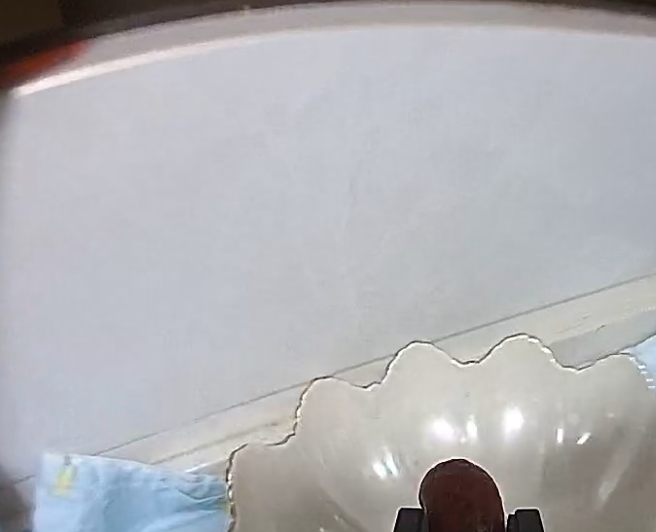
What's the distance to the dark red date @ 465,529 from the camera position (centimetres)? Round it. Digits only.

11

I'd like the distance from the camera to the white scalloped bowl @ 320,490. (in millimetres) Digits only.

288

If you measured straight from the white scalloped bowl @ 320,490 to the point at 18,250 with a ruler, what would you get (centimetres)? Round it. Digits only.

19

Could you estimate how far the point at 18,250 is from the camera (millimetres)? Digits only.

237

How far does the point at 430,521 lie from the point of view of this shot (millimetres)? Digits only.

110

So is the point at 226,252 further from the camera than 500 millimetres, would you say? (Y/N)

N

